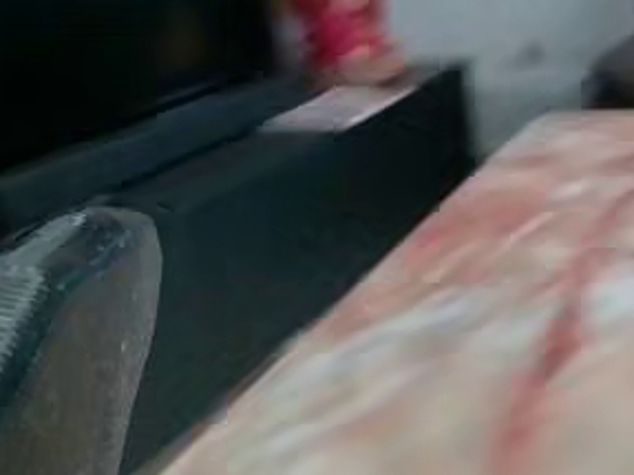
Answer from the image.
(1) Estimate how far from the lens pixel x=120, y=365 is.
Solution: 9.0 cm
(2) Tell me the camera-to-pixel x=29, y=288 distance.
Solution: 7.4 cm
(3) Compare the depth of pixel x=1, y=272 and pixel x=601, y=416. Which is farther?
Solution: pixel x=601, y=416
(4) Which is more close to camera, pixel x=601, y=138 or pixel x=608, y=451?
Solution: pixel x=608, y=451
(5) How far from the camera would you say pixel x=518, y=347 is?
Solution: 48.2 cm
